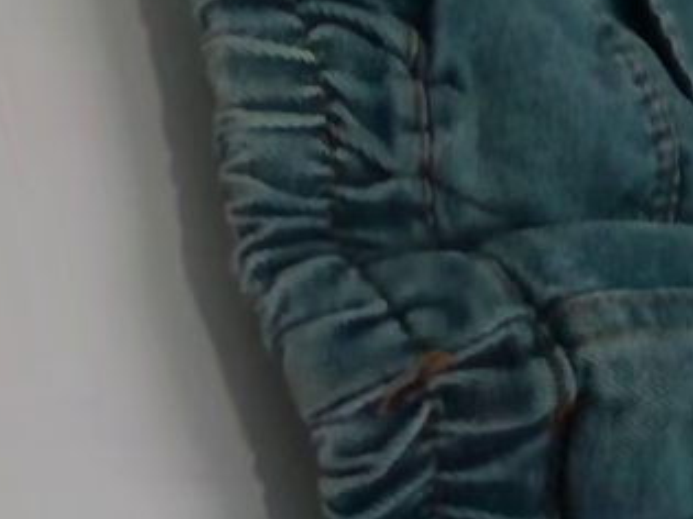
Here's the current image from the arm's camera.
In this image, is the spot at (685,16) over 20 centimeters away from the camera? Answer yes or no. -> Yes.
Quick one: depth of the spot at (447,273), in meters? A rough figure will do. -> 0.22 meters, roughly.
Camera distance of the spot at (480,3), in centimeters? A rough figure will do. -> Maybe 25 centimeters.
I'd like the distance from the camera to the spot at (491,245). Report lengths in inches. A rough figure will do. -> Maybe 9 inches.
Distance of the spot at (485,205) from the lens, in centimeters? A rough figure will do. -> Close to 24 centimeters.
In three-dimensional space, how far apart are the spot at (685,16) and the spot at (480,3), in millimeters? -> That's roughly 82 millimeters.
